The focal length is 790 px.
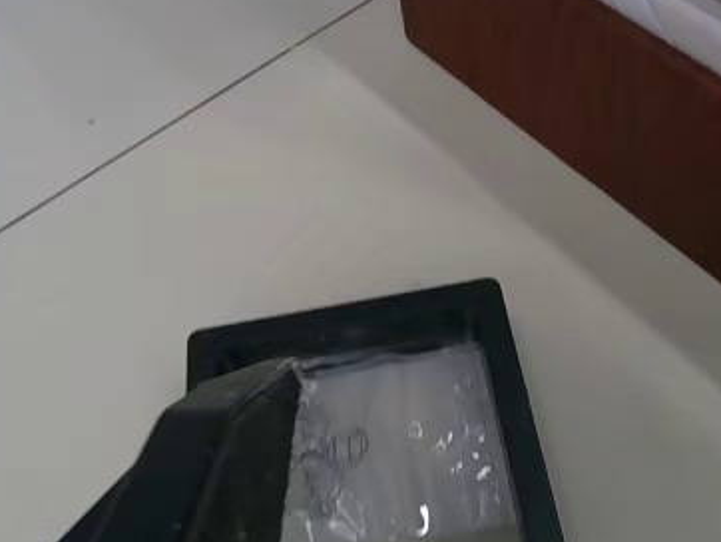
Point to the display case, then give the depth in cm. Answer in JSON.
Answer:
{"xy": [377, 449], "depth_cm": 16.8}

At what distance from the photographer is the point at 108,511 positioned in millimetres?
64

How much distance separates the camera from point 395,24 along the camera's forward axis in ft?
0.83

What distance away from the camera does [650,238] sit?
19.0cm

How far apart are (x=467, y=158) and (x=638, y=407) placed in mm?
85

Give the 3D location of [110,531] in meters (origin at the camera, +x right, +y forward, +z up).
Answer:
(-0.019, 0.062, -0.020)

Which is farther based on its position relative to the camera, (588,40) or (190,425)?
(588,40)

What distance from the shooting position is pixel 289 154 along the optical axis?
8.97 inches

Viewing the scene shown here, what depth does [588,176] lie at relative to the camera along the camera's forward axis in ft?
0.67

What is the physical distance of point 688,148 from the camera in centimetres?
16.3

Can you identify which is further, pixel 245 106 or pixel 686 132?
pixel 245 106

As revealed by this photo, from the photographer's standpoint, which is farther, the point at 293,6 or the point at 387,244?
the point at 293,6

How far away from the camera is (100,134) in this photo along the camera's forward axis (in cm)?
24.6

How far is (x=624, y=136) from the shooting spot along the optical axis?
0.590 ft

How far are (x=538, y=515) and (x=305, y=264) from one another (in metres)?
0.09

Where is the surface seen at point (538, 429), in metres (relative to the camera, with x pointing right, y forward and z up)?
(0.039, 0.165, -0.034)

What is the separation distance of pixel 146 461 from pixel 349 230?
142mm

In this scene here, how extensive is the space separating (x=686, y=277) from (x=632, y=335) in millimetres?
22
